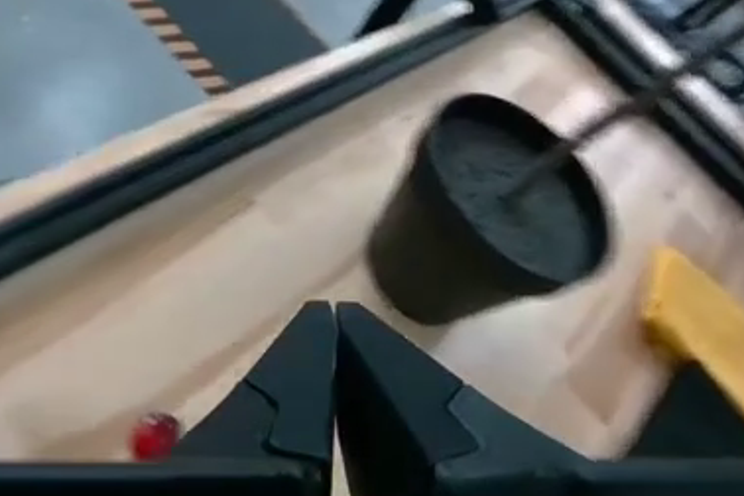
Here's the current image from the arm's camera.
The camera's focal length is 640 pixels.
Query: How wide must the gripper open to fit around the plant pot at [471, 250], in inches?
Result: About 5.3 in
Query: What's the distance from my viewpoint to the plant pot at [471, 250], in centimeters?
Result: About 31.6 cm
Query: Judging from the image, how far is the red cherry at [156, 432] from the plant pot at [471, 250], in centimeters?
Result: About 17.2 cm
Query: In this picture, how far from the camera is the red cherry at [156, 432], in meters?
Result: About 0.278 m
